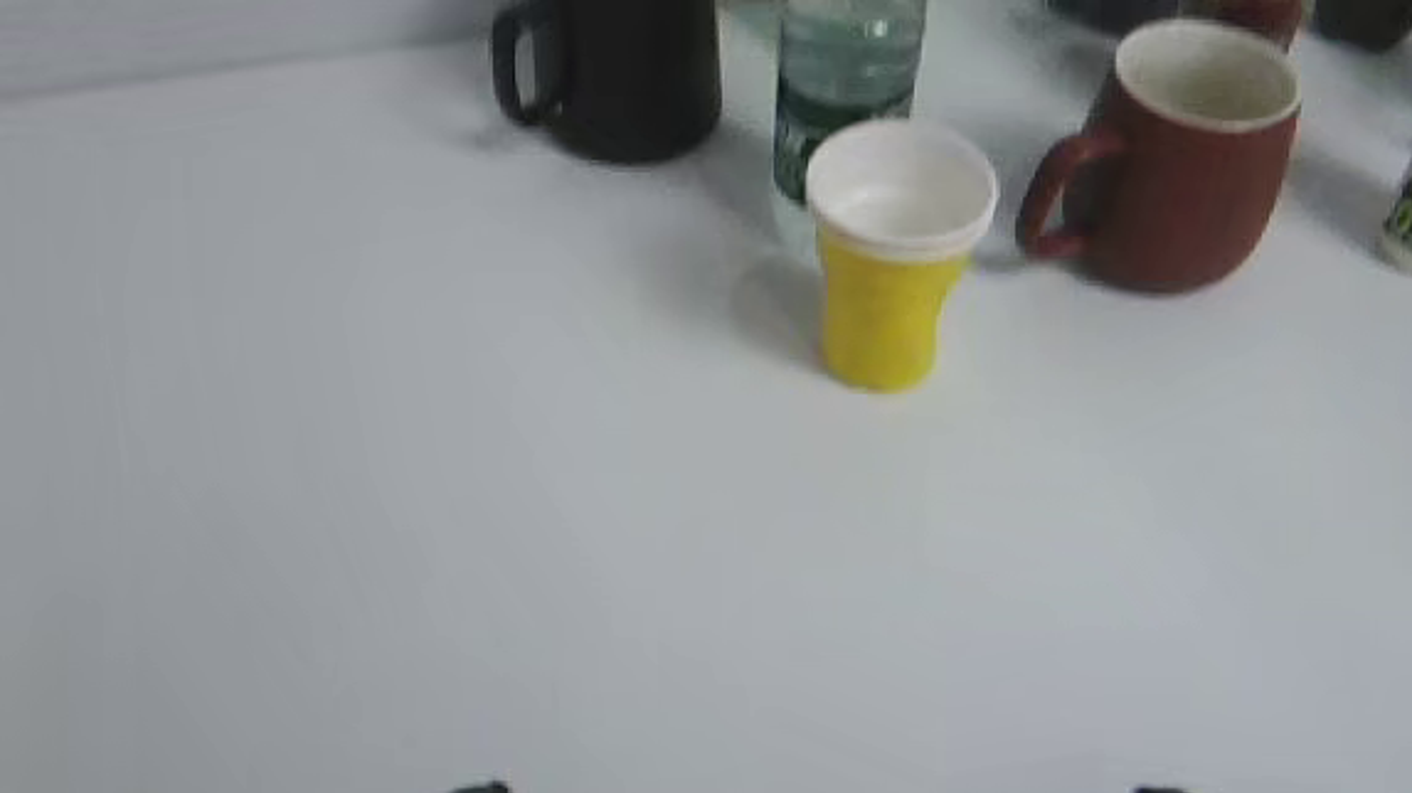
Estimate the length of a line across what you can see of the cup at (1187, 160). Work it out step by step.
True size ≈ 8.4 cm
Edge pixels: (1087, 125), (1277, 192)
Apparent size = √((1277 - 1087)² + (192 - 125)²) = 201 px
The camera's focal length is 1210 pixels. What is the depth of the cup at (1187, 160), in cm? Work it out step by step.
Distance from the camera = focal length × true size / apparent size = 1210 × 8.4 / 201 = 50.6 cm
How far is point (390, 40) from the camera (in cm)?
63.9
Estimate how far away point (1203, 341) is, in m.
0.526
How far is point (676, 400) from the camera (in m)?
0.489
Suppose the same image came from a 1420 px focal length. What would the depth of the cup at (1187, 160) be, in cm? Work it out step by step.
Distance from the camera = focal length × true size / apparent size = 1420 × 8.4 / 201 = 59.3 cm
